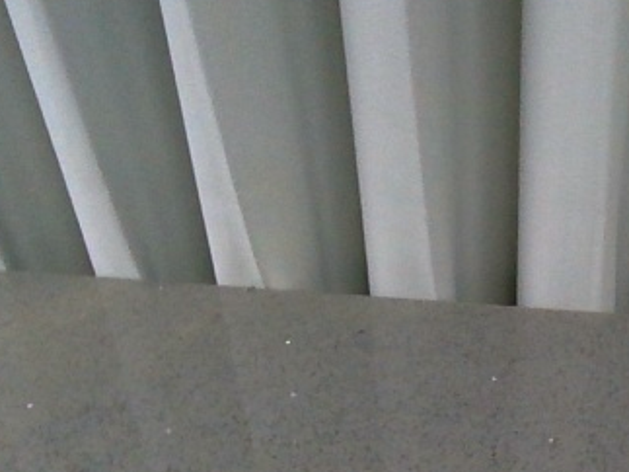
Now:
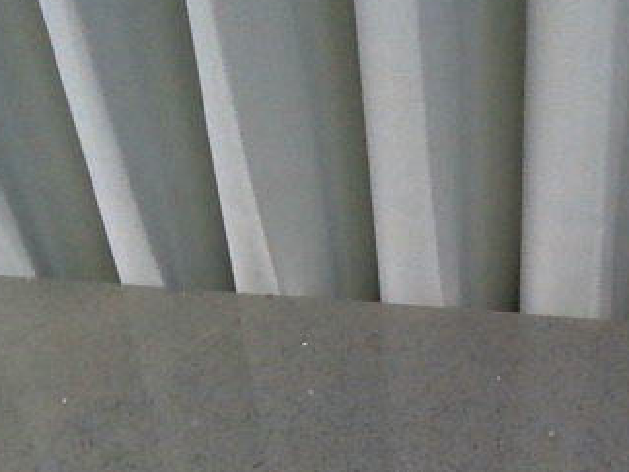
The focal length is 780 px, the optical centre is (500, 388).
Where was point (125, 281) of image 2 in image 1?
[99, 273]
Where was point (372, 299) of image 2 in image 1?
[361, 290]
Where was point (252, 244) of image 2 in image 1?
[232, 235]
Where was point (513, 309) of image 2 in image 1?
[510, 298]
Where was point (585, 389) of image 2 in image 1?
[586, 390]
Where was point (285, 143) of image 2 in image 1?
[265, 127]
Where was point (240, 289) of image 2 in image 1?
[221, 281]
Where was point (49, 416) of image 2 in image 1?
[13, 423]
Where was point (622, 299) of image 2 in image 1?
[626, 287]
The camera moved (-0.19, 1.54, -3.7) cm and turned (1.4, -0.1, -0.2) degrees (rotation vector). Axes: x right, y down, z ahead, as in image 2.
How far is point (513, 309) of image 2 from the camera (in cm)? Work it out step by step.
In image 1: (510, 298)
Lens distortion: small
With the camera's turn undone = (510, 298) rotated by (-1.4, 0.1, 0.2) degrees = (512, 317)
Disparity in y = 317 − 309 = 8 px, too small to triangulate
Depth ≈ 73.5 cm
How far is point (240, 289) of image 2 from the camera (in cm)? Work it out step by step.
In image 1: (221, 281)
Lens distortion: small
With the camera's turn undone = (221, 281) rotated by (-1.4, 0.1, 0.2) degrees = (224, 299)
Disparity in x = 224 − 240 = -16 px
Pixels from centre = 224 − 500 = -276 px
Depth = (focal length × move right − pixels from centre × move ahead) ÷ disparity = (780 × (-0.19) − (-276) × (-3.7)) ÷ (-16) = (-148.2 − 1021.2) ÷ (-16) = -1169.4 ÷ (-16) = 73.1 cm
